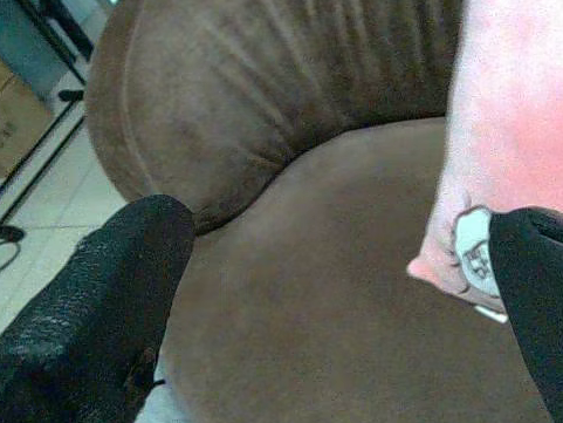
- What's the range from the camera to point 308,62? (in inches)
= 24.3
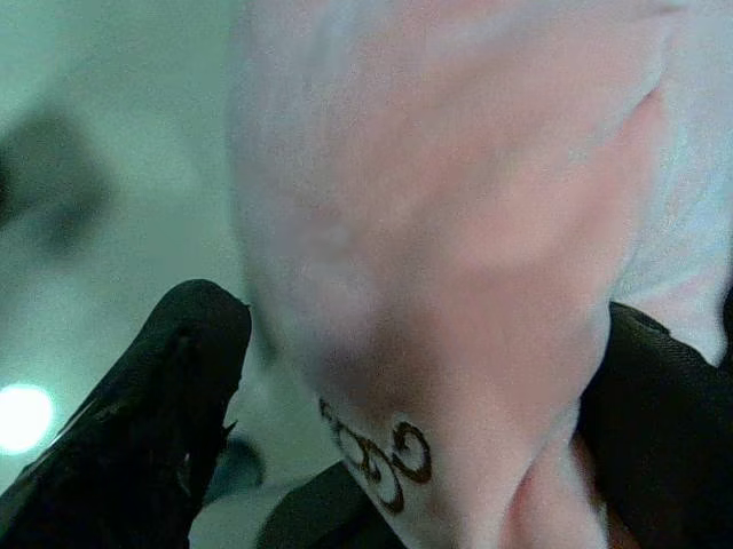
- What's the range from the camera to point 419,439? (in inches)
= 3.0
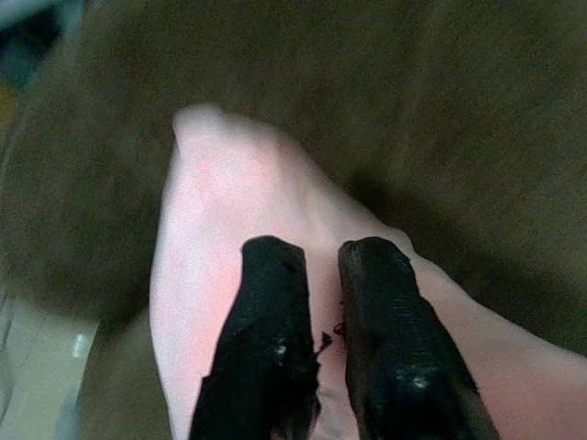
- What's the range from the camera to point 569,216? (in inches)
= 8.5
